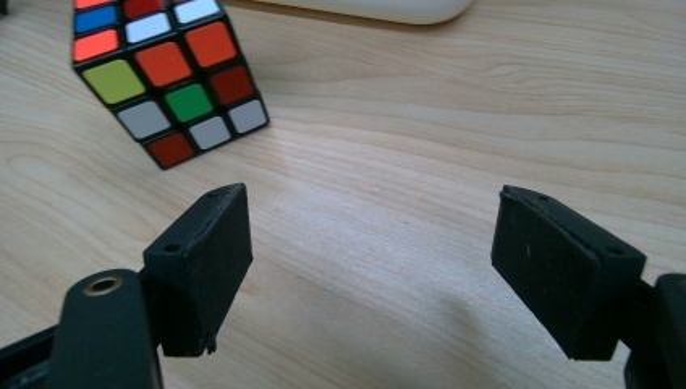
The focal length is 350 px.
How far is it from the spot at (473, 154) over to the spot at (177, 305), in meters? 0.131 m
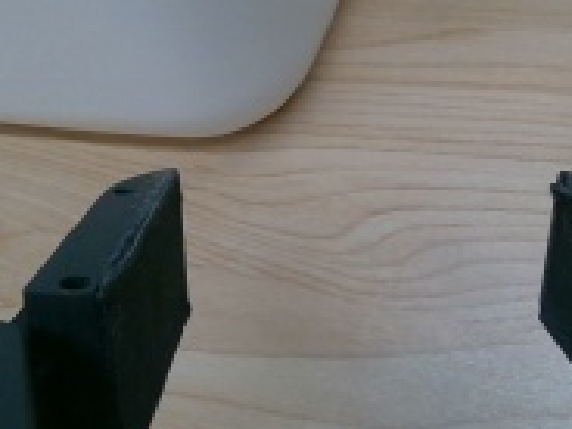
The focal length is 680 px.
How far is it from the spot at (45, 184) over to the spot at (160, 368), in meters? 0.130 m
